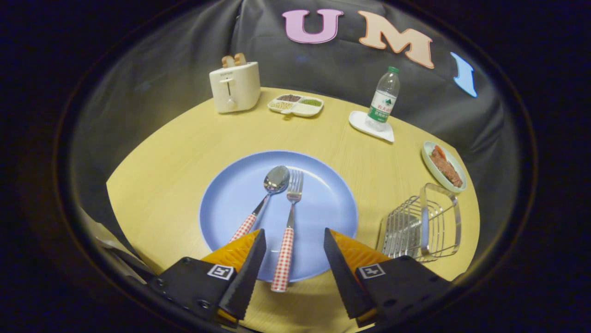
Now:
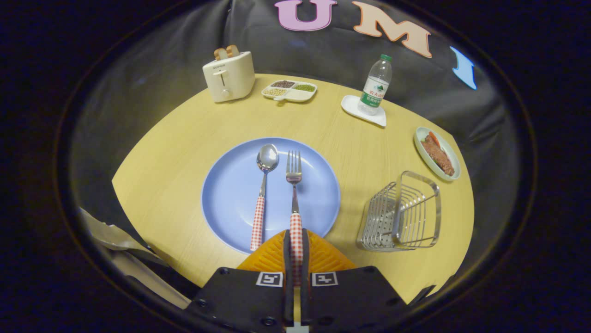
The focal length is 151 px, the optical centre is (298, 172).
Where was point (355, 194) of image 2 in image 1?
[370, 210]
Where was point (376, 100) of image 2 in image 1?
[384, 114]
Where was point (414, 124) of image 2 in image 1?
[420, 139]
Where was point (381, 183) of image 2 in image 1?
[394, 198]
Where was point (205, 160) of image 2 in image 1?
[206, 171]
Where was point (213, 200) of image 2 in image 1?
[212, 213]
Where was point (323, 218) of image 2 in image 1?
hidden
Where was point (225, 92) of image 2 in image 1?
[230, 102]
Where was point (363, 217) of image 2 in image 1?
[380, 234]
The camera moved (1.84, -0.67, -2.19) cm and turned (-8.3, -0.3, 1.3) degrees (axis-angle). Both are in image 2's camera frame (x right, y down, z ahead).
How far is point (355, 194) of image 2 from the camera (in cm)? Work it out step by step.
In image 1: (370, 210)
Lens distortion: too large to triangulate
Depth ≈ 24.7 cm
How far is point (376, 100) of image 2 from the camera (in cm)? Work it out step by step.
In image 1: (384, 114)
Lens distortion: too large to triangulate
Depth ≈ 32.6 cm
